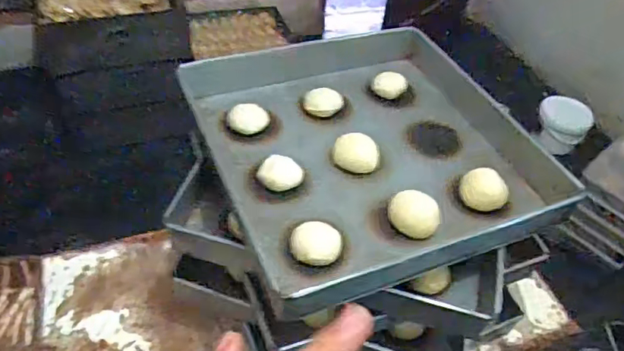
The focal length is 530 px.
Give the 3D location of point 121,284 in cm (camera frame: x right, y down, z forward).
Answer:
(-30.9, 17.7, 86.3)

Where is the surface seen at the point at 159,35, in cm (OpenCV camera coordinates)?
(-63.0, -57.9, 220.1)

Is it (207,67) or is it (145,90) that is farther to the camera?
(145,90)

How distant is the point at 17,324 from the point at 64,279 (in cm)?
9.8

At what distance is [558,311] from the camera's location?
35.00 inches

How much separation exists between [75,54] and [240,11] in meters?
0.98

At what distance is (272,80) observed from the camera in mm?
816

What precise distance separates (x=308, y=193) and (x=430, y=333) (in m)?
0.26

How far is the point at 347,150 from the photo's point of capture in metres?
0.72

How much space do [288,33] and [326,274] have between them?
229.3 centimetres

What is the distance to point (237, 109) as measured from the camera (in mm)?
769

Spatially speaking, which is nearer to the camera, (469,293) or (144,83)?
(469,293)

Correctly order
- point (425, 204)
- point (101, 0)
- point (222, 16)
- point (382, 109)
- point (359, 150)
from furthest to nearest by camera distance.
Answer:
point (222, 16) > point (101, 0) > point (382, 109) > point (359, 150) > point (425, 204)

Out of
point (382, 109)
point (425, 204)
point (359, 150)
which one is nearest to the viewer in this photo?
point (425, 204)

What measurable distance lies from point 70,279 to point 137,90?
4.716 feet

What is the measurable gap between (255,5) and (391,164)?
7.512 feet

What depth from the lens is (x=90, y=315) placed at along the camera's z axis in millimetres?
822

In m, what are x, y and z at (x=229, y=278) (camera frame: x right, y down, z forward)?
(-0.116, 0.145, 0.749)

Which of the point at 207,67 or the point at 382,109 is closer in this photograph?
the point at 207,67

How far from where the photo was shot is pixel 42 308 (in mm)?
816

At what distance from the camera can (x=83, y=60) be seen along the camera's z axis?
2.06m

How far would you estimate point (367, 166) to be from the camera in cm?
72.5

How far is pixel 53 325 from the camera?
0.80 meters
